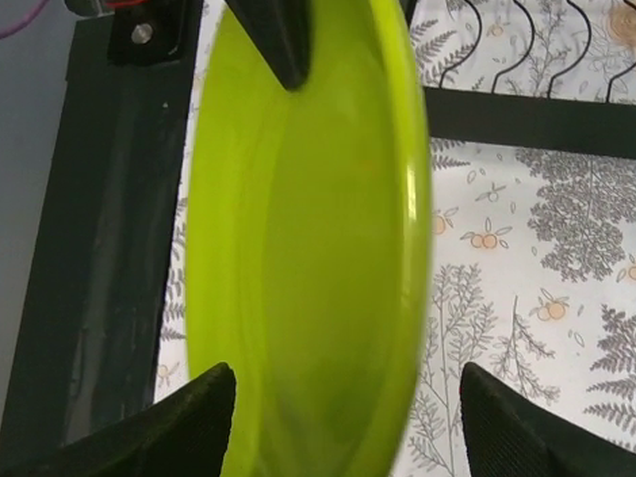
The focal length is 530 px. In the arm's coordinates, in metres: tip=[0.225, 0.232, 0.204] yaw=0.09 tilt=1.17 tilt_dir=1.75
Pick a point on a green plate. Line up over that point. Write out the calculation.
Green plate: pixel (306, 273)
Spot straight below the gripper: (345, 375)
Gap right in the image ≈ -0.008 m
Gap up in the image ≈ 0.026 m
Image right, in the arm's axes = (cos(yaw), sin(yaw)) = (cos(0.09), sin(0.09)) = (0.996, 0.090)
Image up, in the arm's axes = (-sin(yaw), cos(yaw)) = (-0.090, 0.996)
Move = gap right × image right + gap up × image up = -0.008 × (0.996, 0.090) + 0.026 × (-0.090, 0.996) = (-0.010, 0.025) m
New position = tip + move = (0.225, 0.232) + (-0.010, 0.025) = (0.215, 0.257) m
Length of the move = √((-0.010)² + 0.025²) = 0.027 m
Lined up to begin with (within 0.02 m)? 0.027 ≥ 0.02, so no
